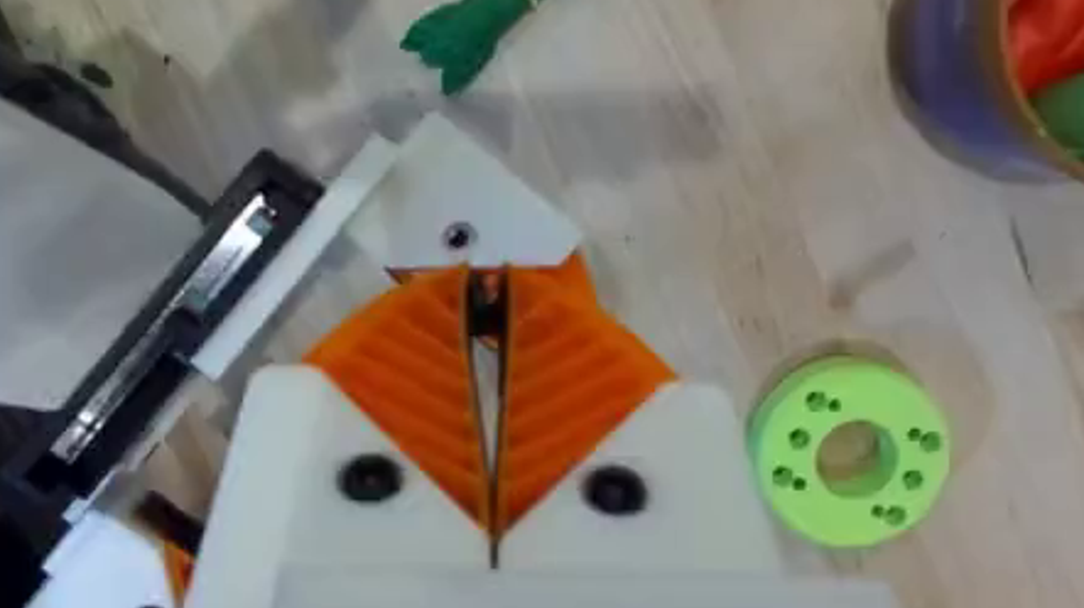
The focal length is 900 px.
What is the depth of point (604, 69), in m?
0.400
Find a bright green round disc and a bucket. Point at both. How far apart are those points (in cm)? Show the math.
Bright green round disc: at (847, 501), depth ≈ 41.3 cm
Bucket: at (974, 116), depth ≈ 34.2 cm
Difference across the image ≈ 16.8 cm
Depth difference = 41.3 - 34.2 = 7.1 cm
Straight-line distance = √(difference across the image² + depth difference²) = √(16.8² + 7.1²) = 18.2 cm
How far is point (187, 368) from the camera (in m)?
0.236
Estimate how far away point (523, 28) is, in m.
0.397
